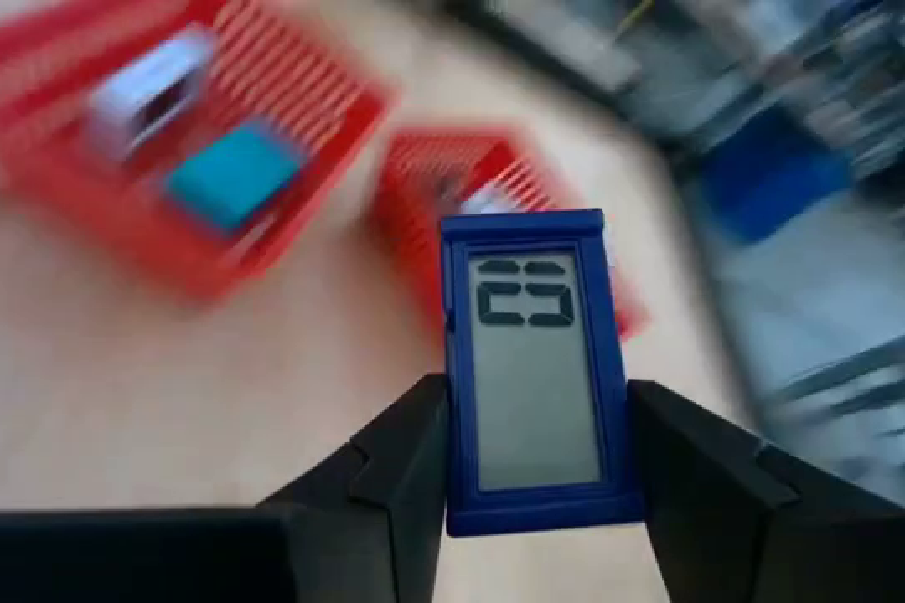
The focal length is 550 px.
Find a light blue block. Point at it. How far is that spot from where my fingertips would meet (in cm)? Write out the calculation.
Where the fingertips would meet: pixel (535, 397), depth ≈ 10.9 cm
Light blue block: pixel (230, 178), depth ≈ 23.7 cm
Forward = object depth − fingertip depth = 23.7 − 10.9 = 12.8 cm
Right of the fingertips ≈ -12.1 cm
Down from the fingertips ≈ -7.4 cm
Distance = √(forward² + right² + down²) = √(12.8² + (-12.1)² + (-7.4)²) = 19.1 cm
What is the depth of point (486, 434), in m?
0.092
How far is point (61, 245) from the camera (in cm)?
20.1
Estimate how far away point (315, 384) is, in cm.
23.5
